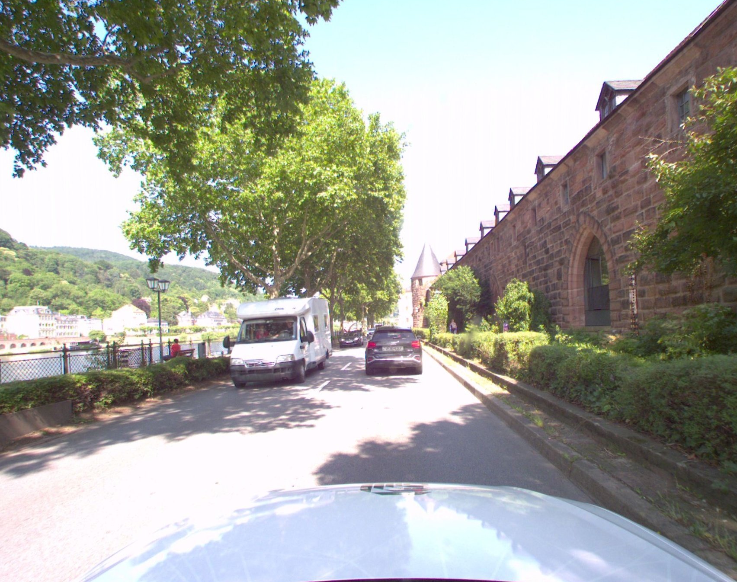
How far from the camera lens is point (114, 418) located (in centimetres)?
830

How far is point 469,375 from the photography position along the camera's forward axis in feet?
35.1

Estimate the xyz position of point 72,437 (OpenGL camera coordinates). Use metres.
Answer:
(-4.81, -2.38, -6.91)

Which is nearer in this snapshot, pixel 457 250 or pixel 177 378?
pixel 177 378

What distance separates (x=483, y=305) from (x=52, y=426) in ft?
105

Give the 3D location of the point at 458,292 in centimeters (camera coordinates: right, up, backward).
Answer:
(793, -24, -3657)

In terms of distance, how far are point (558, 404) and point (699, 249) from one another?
4200mm

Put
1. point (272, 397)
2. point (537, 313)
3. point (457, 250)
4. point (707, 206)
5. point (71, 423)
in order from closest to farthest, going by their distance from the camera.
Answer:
1. point (707, 206)
2. point (71, 423)
3. point (272, 397)
4. point (537, 313)
5. point (457, 250)

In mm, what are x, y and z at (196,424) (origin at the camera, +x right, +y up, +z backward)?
(-2943, -2274, -7182)

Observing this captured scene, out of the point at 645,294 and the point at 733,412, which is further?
the point at 645,294

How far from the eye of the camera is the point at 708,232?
6.12 metres

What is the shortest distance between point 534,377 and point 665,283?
938 centimetres

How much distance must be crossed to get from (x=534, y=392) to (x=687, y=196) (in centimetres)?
353

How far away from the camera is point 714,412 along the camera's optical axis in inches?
113

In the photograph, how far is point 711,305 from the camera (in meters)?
10.9

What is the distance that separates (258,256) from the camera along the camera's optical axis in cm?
4081

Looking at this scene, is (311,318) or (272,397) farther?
(311,318)

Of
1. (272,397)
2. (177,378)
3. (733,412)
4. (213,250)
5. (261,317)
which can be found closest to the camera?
(733,412)

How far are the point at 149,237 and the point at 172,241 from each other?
4.79 m

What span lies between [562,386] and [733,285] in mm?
8377

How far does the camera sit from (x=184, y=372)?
1181 cm

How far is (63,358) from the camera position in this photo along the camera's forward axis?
13.2m

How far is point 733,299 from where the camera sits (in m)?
10.5
